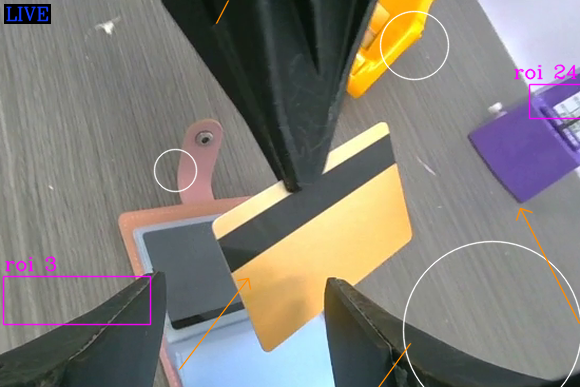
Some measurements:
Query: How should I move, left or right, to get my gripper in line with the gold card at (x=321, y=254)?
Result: Pretty sure it's right.
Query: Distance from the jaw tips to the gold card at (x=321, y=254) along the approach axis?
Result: 1.6 cm.
